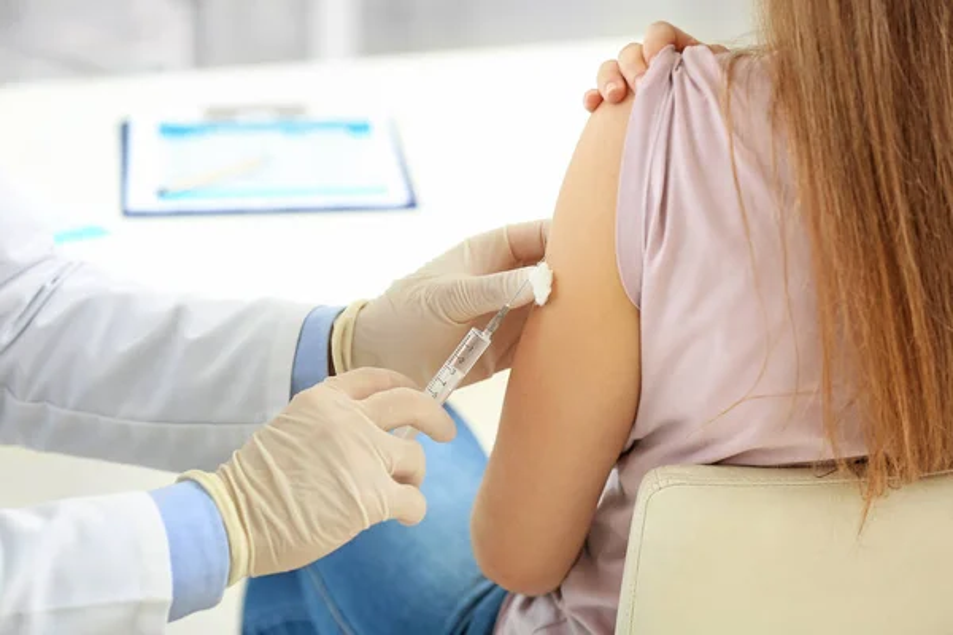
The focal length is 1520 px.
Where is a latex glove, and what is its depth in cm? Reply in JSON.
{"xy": [324, 470], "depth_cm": 99.9}
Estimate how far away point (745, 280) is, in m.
0.932
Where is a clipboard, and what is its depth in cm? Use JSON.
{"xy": [261, 165], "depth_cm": 162.3}
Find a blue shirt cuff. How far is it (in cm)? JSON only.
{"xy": [194, 548], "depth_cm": 94.4}
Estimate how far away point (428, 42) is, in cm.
208.8
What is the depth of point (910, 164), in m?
0.881
